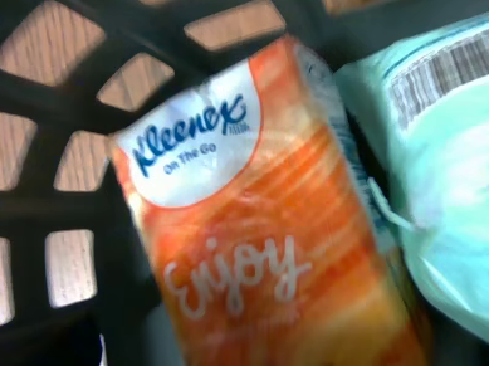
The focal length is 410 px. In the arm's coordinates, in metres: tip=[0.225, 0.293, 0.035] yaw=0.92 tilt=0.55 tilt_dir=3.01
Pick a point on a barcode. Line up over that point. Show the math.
Barcode: at (488, 52)
Going straight down, the gripper lands at: (285, 336)
Error right in the image ≈ 0.041 m
Error up in the image ≈ 0.057 m
Image right, in the arm's axes = (cos(yaw), sin(yaw)) = (cos(0.92), sin(0.92)) = (0.606, 0.796)
Image up, in the arm's axes = (-sin(yaw), cos(yaw)) = (-0.796, 0.606)
Move = error right × image right + error up × image up = 0.041 × (0.606, 0.796) + 0.057 × (-0.796, 0.606) = (-0.021, 0.067) m
New position = tip + move = (0.225, 0.293) + (-0.021, 0.067) = (0.204, 0.360) m
Length of the move = √((-0.021)² + 0.067²) = 0.070 m
Lined up before moving (within 0.02 m)? 0.070 ≥ 0.02, so no
